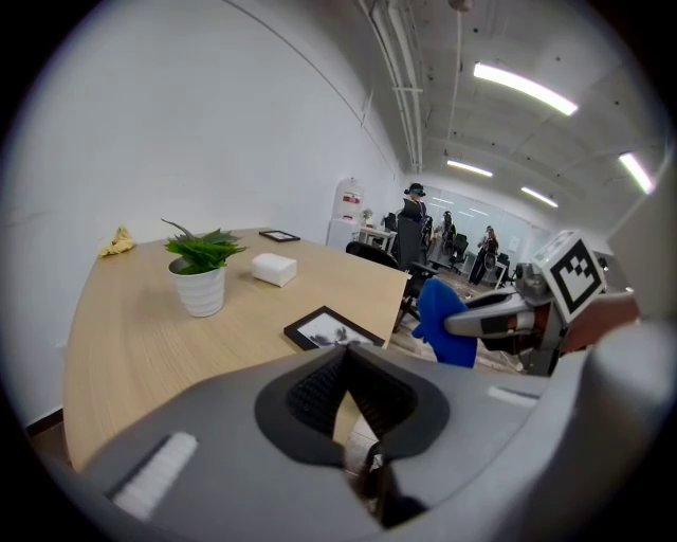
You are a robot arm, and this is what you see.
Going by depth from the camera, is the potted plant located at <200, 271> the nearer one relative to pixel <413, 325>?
Yep
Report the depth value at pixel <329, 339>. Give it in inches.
10.3 inches
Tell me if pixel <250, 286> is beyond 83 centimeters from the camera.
Nope
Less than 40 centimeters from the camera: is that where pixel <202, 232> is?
Nope
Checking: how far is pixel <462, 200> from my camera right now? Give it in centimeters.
366.1 centimeters
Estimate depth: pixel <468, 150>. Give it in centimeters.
285.8 centimeters
